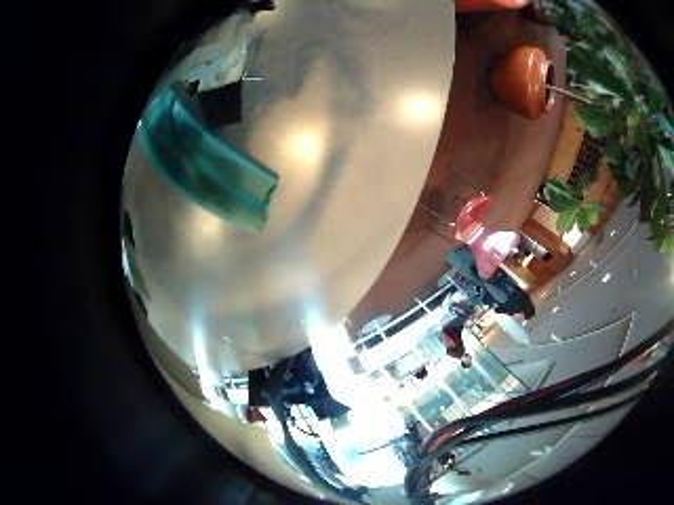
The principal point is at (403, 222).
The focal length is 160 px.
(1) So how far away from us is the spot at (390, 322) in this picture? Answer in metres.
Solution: 2.80 m
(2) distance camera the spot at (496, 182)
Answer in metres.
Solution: 2.04 m
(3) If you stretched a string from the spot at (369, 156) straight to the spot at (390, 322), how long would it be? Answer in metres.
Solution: 3.38 m
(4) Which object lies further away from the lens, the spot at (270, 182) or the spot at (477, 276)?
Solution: the spot at (477, 276)
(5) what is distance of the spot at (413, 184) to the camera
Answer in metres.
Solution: 0.16 m
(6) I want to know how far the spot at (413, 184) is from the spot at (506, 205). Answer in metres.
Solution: 3.45 m
